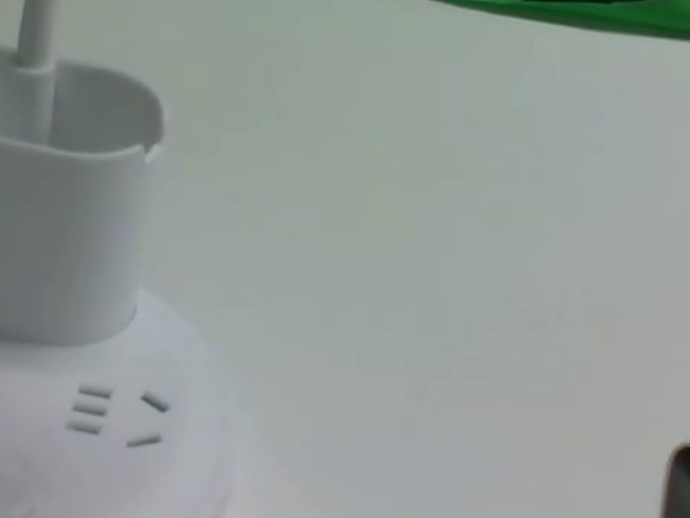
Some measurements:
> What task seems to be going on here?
The photo doesn't make the task clear, as nothing is plainly being handled.
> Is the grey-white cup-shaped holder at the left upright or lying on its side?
The holder is upright.
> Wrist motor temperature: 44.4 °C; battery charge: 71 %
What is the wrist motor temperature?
44.4 °C
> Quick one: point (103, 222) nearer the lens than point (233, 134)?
yep
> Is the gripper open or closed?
It can't be told from this photo, because too little of the gripper is in view.
